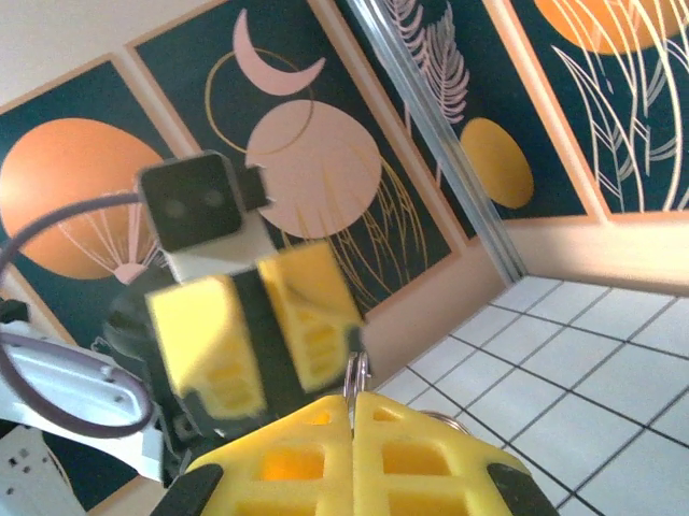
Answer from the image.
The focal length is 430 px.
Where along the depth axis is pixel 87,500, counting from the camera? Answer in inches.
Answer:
Estimated at 28.3 in.
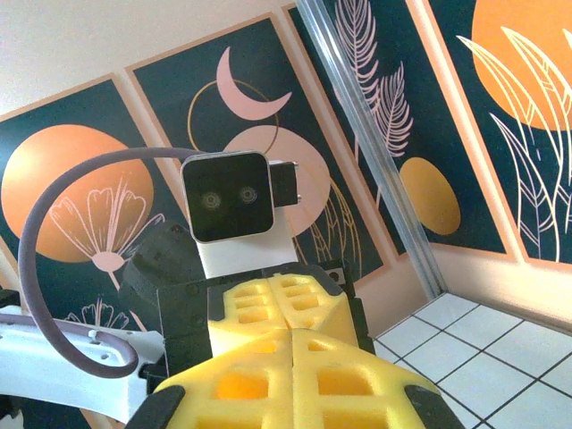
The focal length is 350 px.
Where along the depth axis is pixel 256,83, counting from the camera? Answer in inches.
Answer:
Estimated at 29.5 in.
